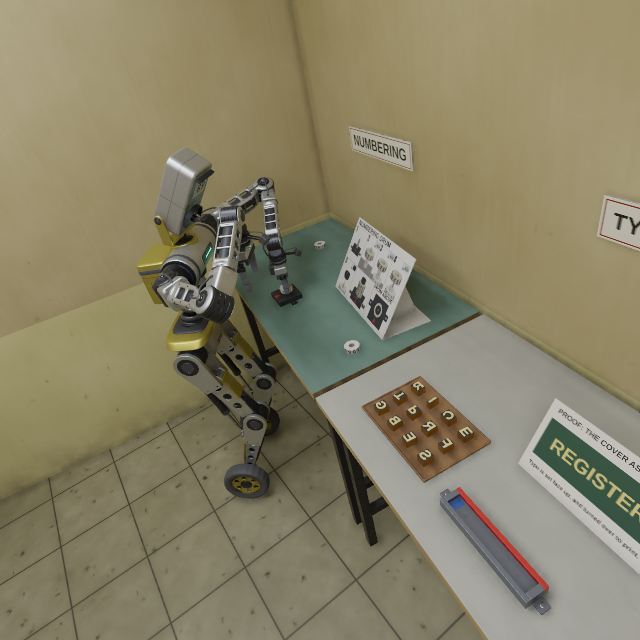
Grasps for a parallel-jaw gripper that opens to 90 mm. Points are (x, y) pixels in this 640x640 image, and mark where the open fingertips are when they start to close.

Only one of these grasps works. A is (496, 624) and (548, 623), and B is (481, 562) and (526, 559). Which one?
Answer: B

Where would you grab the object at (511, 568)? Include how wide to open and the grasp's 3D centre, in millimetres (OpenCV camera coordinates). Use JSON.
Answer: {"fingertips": [[477, 557], [507, 537]], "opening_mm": 80, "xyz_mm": [359, 473, 942]}

